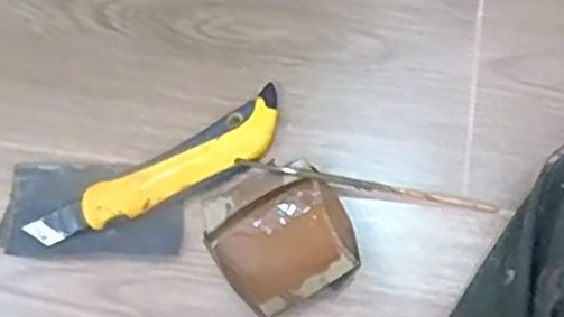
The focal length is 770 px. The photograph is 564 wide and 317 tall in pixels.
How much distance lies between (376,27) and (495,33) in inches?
3.34

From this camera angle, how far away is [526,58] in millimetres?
543

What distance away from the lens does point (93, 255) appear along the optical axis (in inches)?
20.28

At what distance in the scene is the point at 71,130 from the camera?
54.5 cm

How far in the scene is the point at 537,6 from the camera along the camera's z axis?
551mm

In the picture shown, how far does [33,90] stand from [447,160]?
0.972 ft

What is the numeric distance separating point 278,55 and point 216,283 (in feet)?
0.546

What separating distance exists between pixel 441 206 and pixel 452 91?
86 mm

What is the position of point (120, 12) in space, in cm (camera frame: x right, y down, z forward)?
(-11.7, -10.6, 56.3)

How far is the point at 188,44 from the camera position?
21.98 inches

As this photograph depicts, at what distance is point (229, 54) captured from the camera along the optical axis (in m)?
0.555

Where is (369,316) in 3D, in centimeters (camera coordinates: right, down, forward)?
(5.7, 10.4, 50.6)

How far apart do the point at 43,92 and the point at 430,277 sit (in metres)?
0.298

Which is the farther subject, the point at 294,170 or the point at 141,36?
the point at 141,36

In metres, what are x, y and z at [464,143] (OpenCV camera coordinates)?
(0.127, -0.010, 0.535)

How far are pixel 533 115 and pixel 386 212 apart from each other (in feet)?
0.406

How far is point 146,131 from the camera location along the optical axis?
54.4cm

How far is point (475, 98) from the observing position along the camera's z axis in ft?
1.777

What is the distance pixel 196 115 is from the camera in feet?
1.791

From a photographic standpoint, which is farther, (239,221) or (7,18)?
(7,18)
